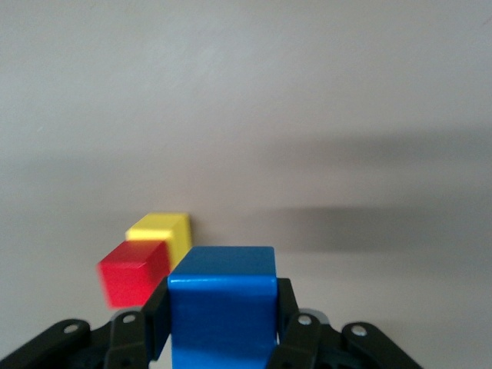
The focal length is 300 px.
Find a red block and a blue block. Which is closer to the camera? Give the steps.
Red block: pixel (134, 268), depth ~ 25.9 cm
Blue block: pixel (223, 287), depth ~ 13.2 cm
Comparison: 13.2 < 25.9
Answer: blue block
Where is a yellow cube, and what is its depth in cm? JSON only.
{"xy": [170, 227], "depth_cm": 31.7}
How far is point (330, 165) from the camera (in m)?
0.30
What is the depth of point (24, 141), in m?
0.36
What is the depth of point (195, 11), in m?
0.28
